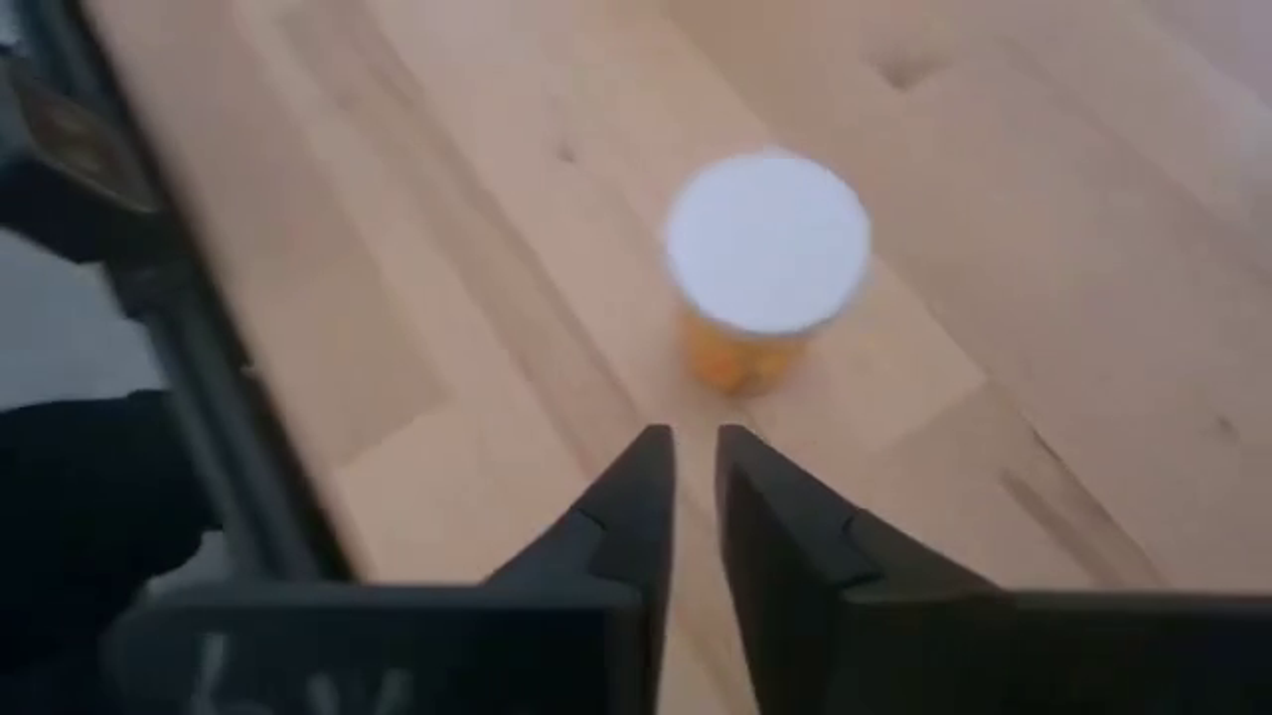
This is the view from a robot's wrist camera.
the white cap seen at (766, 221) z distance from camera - 142 millimeters.
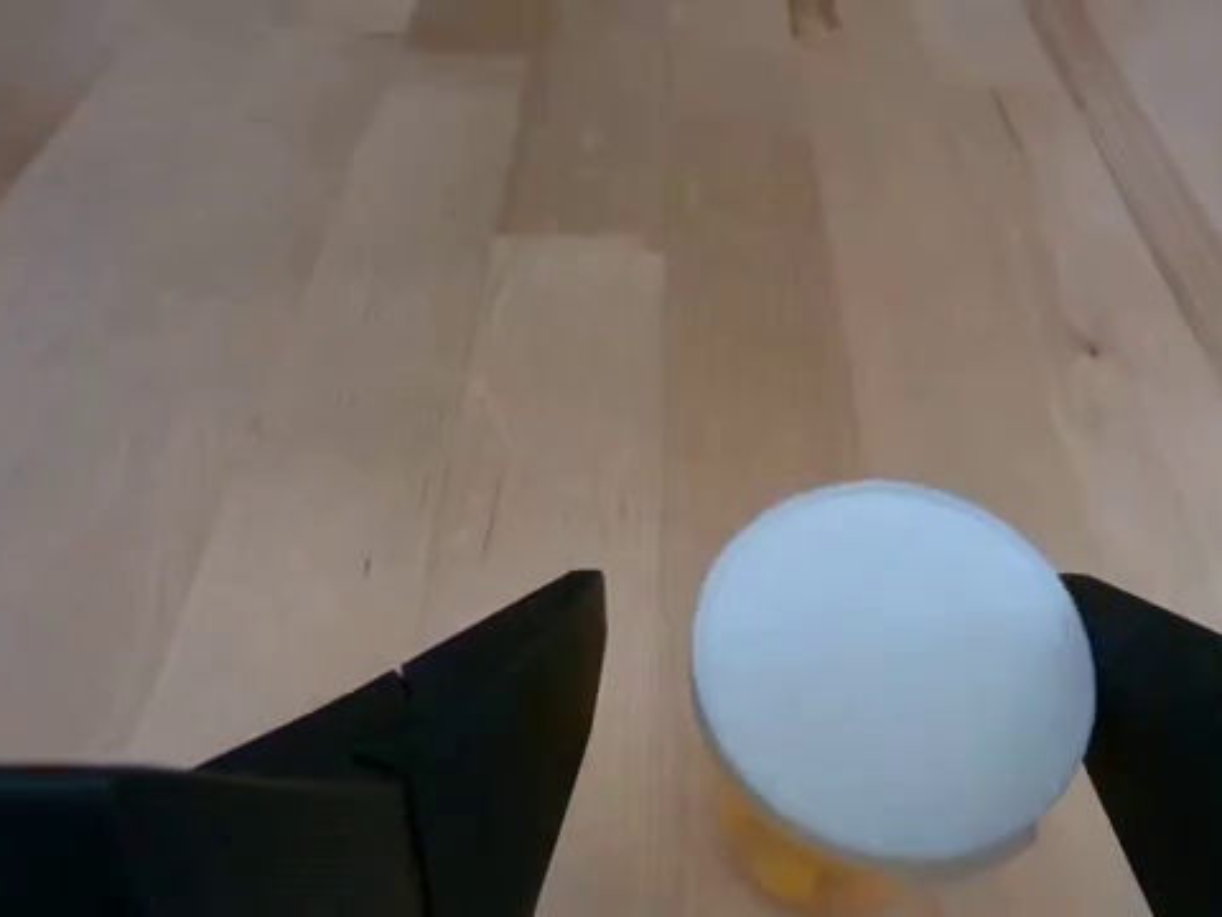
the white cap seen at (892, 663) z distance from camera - 91 millimeters.
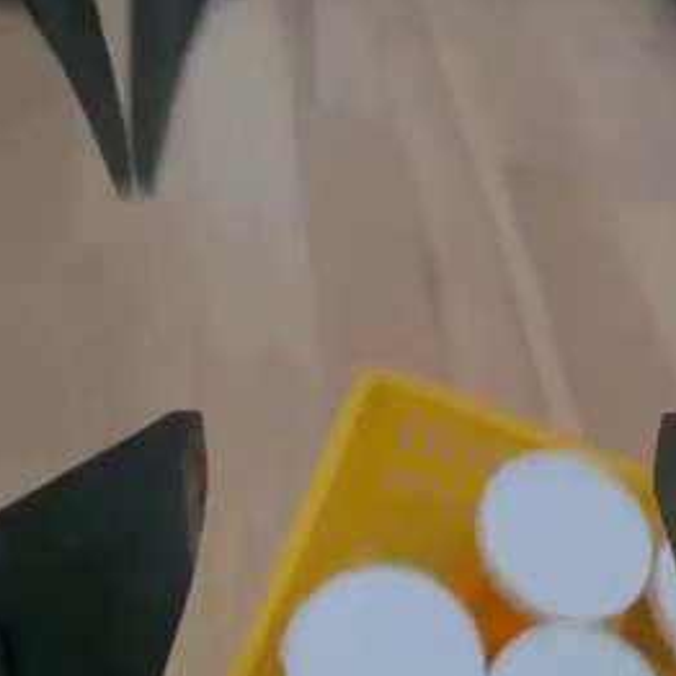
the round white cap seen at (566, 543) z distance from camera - 210 millimeters.
